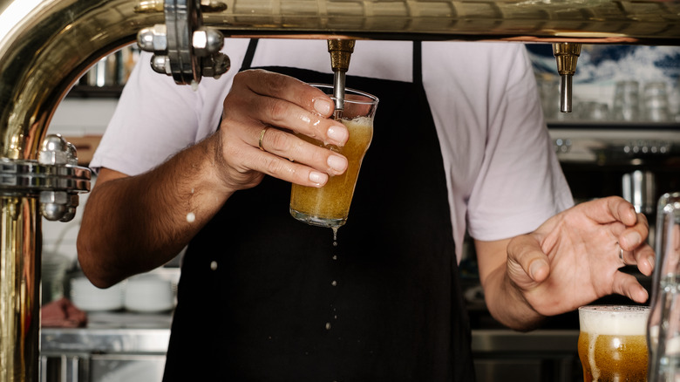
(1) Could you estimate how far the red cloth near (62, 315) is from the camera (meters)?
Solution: Depth: 2.137 m.
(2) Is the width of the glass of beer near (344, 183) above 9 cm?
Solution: No
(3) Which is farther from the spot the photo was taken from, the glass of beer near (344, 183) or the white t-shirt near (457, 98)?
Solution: The white t-shirt is farther.
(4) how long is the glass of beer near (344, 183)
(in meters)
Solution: It measures roughly 0.139 m.
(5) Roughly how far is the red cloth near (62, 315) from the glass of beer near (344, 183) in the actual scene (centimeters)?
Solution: approx 124.3 cm
